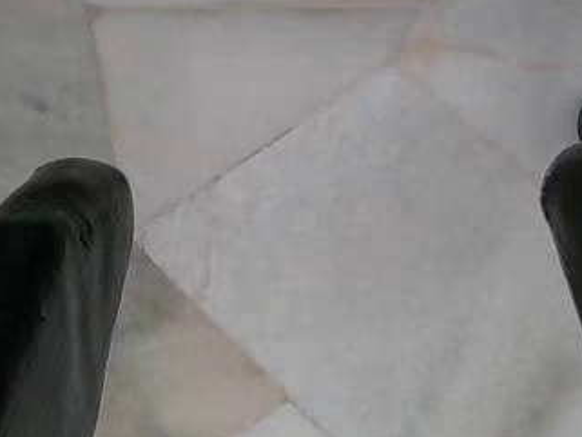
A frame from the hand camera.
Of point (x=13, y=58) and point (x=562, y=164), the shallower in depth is point (x=562, y=164).
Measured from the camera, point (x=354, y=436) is 72 cm away.
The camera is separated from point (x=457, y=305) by 66 cm.
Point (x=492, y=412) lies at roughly 67 cm from the camera.
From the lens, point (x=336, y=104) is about 66 cm away.
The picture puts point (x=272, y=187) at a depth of 70 cm.
